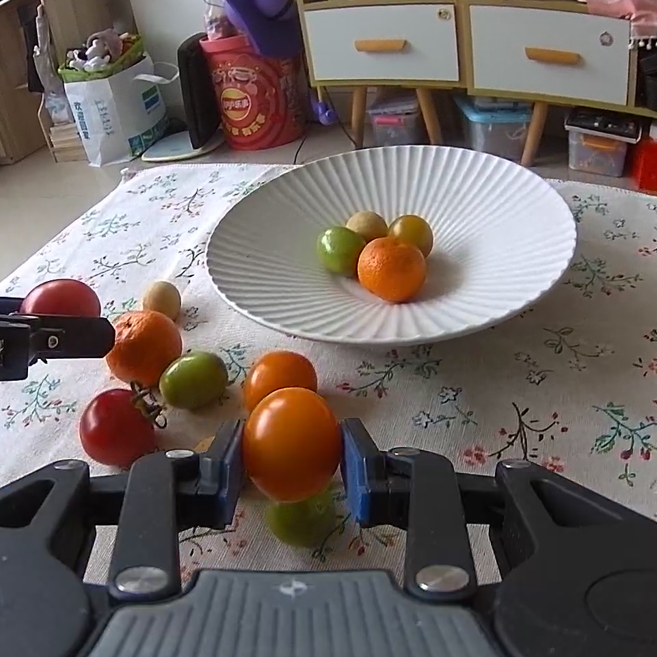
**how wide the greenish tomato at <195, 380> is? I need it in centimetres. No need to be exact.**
About 3 cm.

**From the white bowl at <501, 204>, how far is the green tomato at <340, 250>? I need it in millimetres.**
About 107 mm.

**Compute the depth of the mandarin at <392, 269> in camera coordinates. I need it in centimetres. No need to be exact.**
About 26 cm.

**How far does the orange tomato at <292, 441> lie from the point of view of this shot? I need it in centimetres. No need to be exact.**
About 13 cm.

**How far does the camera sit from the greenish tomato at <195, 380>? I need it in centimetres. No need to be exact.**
About 24 cm.

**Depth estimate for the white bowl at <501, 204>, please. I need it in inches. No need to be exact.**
About 12 in.

